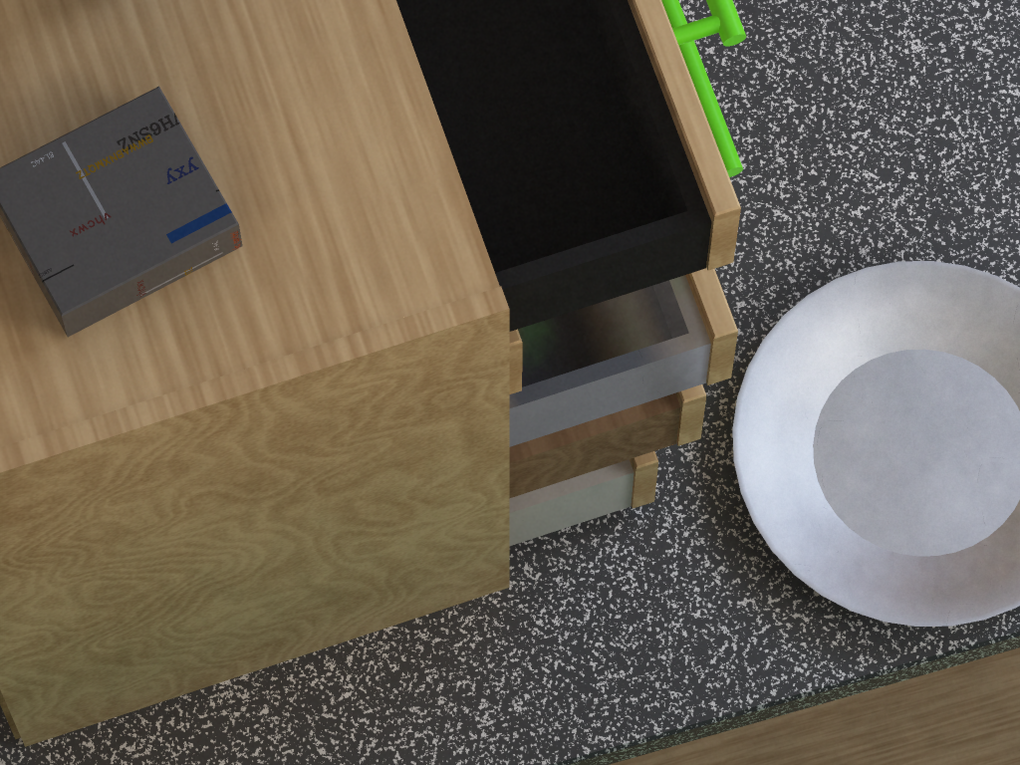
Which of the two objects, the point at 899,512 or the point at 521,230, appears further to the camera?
the point at 899,512

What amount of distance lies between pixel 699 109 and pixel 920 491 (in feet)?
1.423

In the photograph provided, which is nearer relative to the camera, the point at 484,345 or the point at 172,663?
the point at 484,345

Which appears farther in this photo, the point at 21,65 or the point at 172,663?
the point at 172,663

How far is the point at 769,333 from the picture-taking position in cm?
228.8

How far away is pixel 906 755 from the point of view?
10.391 feet

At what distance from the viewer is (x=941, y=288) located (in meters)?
2.301

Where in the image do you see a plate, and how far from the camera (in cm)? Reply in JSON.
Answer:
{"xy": [892, 442], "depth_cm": 228.9}

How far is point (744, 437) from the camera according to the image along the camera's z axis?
2272 mm

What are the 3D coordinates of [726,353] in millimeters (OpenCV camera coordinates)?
(101, -14, 2076)

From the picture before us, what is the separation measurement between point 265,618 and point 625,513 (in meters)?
0.215

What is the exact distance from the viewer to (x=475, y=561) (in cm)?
220.2

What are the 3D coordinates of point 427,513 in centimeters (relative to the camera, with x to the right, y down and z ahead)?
(-3.9, 6.2, 209.8)

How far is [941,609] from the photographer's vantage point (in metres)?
2.245

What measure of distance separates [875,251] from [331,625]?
35.5 cm

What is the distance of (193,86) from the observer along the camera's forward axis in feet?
6.215

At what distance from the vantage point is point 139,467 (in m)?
1.893

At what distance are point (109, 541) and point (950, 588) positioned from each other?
1.614 ft
